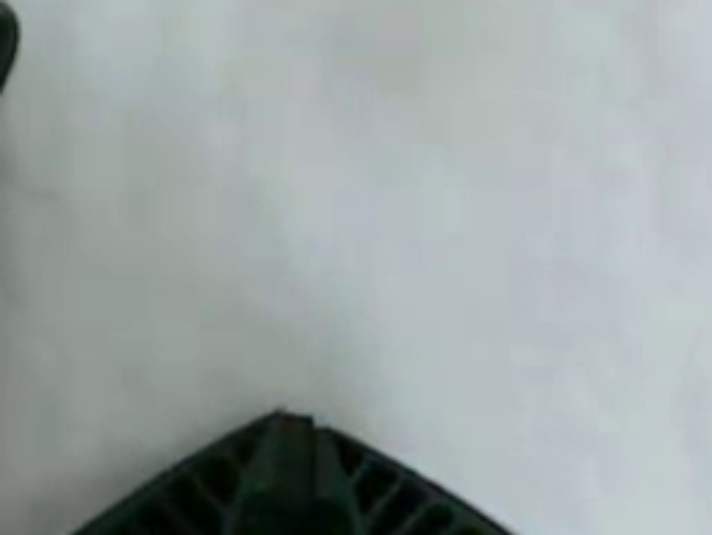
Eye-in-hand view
Work out how far the spot at pixel (558, 458) is from the camera's viewpoint.
about 11.9 centimetres
In three-dimensional space, how far apart are the spot at pixel (558, 458) and the spot at pixel (624, 353)?
about 1.2 centimetres
Checking: how far is the spot at pixel (314, 178) from the spot at pixel (297, 31)?
about 1.3 centimetres
camera to the spot at pixel (297, 31) distance pls
about 11.1 centimetres
